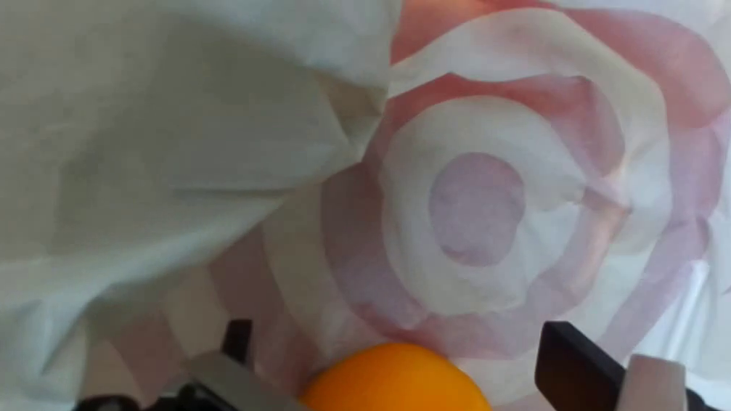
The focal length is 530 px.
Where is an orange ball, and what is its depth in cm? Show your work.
Pixel: (404, 400)
Edge pixels: (300, 395), (488, 401)
Size in the image = sqrt((488 - 300)**2 + (401 - 395)**2) = 188 px
True size ~ 7.2 cm
Distance from the camera = focal length * true size / size in the image = 530 * 7.2 / 188 = 20.3 cm
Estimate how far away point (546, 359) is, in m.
0.158
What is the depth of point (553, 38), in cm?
18.3
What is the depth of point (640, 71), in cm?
19.2
